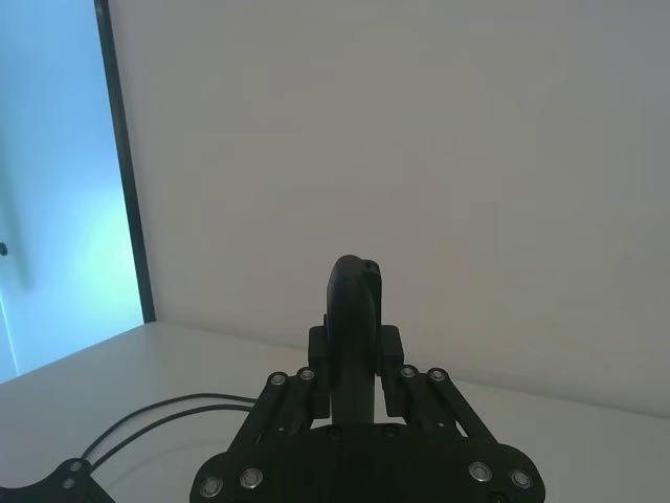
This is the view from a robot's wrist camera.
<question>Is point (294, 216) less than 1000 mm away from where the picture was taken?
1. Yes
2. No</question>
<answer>1. Yes</answer>
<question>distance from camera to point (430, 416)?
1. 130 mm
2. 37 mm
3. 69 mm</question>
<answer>1. 130 mm</answer>
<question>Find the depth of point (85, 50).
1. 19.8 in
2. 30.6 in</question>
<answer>2. 30.6 in</answer>
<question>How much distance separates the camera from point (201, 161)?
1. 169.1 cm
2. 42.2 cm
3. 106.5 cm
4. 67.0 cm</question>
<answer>4. 67.0 cm</answer>
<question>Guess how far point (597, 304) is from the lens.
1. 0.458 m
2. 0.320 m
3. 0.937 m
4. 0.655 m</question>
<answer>1. 0.458 m</answer>
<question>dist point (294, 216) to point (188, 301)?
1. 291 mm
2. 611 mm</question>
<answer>1. 291 mm</answer>
